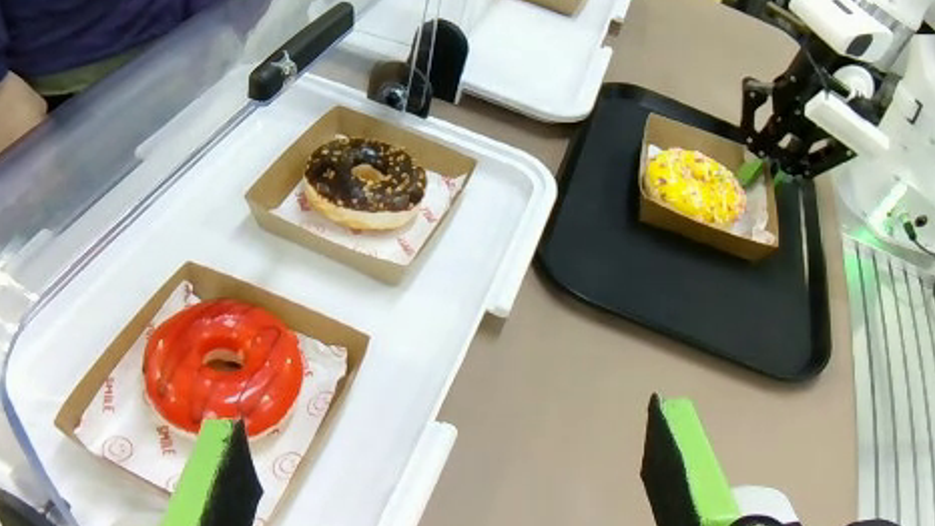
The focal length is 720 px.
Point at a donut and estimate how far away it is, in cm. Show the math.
Location: (221, 360)
Opposite edges: (145, 362), (304, 372)
Size in the image = √((304 - 145)² + (372 - 362)²) = 159 px
Real size ≈ 9.2 cm
Distance = focal length × real size / size in the image = 720 × 9.2 / 159 = 41.7 cm
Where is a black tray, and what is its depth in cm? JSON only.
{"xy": [761, 316], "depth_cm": 54.8}
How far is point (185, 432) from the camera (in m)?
0.376
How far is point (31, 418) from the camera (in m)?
0.382
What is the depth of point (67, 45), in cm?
58.9
